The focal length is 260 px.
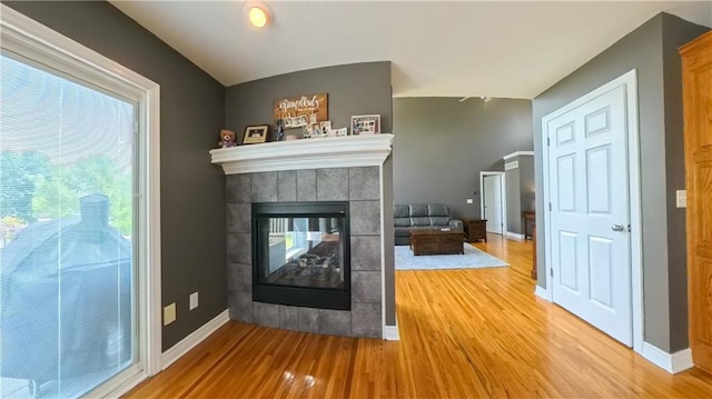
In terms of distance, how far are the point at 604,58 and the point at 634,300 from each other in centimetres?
185

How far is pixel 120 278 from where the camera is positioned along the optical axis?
5.26 feet

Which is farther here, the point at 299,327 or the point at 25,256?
the point at 299,327

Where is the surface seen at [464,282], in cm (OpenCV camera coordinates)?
(144, 111, 351)

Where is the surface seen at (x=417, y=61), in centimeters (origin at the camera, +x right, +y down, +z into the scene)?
(52, -116, 222)

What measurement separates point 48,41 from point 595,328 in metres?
4.00

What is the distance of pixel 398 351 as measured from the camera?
193 centimetres

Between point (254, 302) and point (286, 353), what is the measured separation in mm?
648

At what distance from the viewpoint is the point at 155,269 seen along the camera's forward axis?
172 centimetres

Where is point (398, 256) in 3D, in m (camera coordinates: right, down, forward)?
(0.86, 1.14, 5.29)

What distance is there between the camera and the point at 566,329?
2215mm

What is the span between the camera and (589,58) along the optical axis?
2197mm

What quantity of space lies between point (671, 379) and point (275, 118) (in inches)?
130

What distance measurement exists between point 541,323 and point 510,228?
6153 millimetres

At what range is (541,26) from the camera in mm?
1771

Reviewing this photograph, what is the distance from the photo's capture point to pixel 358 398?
146 cm

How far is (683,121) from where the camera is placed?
170 centimetres

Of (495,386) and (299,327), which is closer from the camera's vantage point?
(495,386)

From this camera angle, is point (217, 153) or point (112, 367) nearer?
point (112, 367)

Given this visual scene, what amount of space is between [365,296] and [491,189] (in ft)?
25.5

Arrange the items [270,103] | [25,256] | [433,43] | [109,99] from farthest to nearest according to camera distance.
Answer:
[270,103] → [433,43] → [109,99] → [25,256]

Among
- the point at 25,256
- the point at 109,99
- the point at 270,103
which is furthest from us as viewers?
the point at 270,103

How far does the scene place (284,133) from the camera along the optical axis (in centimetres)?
234
